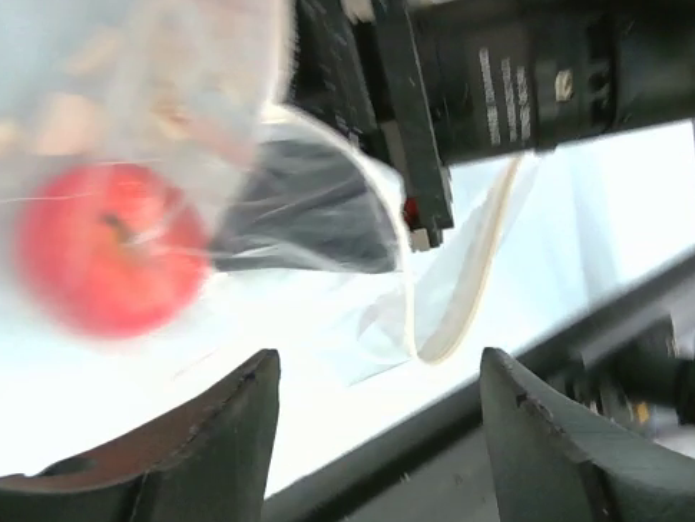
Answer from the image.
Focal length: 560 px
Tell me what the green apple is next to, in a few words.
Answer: The apple is red, not green; it's by a clear plastic bag.
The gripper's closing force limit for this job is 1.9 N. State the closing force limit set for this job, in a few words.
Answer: 1.9 N
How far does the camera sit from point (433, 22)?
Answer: From the lens, point (433, 22) is about 160 millimeters away.
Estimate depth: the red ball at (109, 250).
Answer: Measured from the camera, the red ball at (109, 250) is 284 millimeters away.
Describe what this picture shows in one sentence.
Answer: A wrist or hand-held camera looks past two dark gripper fingers at a white surface with a clear plastic bag, a red apple, and part of a black robotic device.
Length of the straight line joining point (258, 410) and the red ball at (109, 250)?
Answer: A string stretched from point (258, 410) to the red ball at (109, 250) would measure 193 millimeters.
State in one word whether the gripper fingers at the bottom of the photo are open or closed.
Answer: Open
